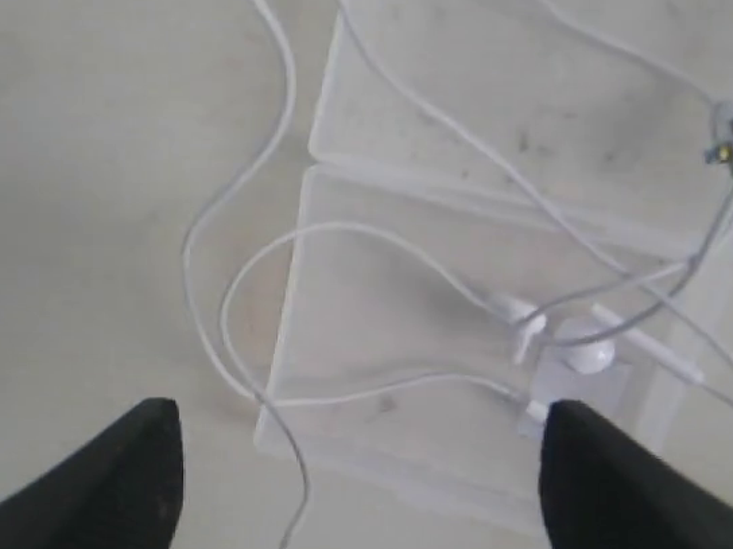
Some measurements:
The distance between the lens and the spot at column 340, row 316 is 21.2 centimeters.
Seen from the camera, the spot at column 147, row 328 lies at a depth of 22.8 centimeters.
The distance between the lens and the spot at column 175, row 353 is 22.8 centimeters.
The spot at column 399, row 398 is at a depth of 21.5 centimeters.
